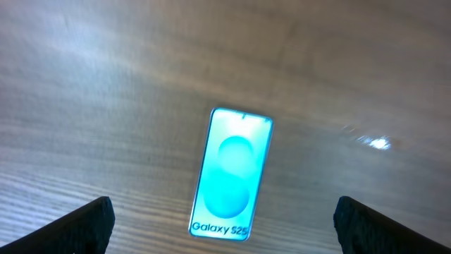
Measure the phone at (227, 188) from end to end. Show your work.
Physical span: about 14.8 cm
Edges: (218, 238), (243, 112)
Span in pixels = sqrt((243 - 218)^2 + (238 - 112)^2) = 128 px
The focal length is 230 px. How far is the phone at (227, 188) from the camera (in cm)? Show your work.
Distance from the camera = focal length * physical span / span in pixels = 230 * 14.8 / 128 = 26.6 cm
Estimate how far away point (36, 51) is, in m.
0.228
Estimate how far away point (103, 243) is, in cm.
8.7
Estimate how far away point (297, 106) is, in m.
0.279
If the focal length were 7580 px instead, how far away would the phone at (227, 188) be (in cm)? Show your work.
Distance from the camera = focal length * physical span / span in pixels = 7580 * 14.8 / 128 = 876.4 cm
